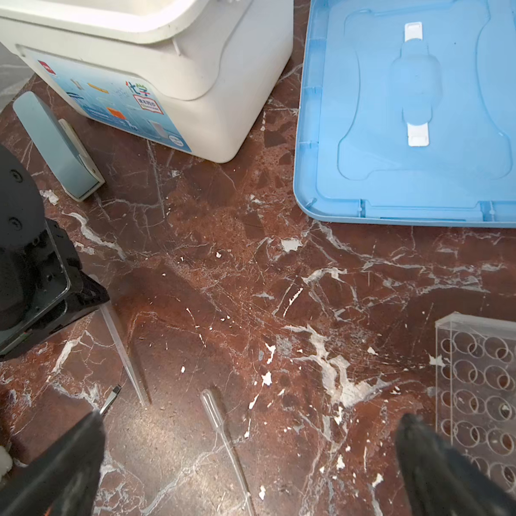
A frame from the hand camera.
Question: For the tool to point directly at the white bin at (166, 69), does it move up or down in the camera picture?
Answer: Should be up.

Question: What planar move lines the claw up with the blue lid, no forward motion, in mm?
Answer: 201 mm right and 64 mm up should do it.

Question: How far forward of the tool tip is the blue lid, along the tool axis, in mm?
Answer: I'd say 256 mm.

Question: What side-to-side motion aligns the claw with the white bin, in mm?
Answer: 58 mm left or so.

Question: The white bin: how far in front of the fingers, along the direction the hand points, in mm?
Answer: 201 mm along the approach axis.

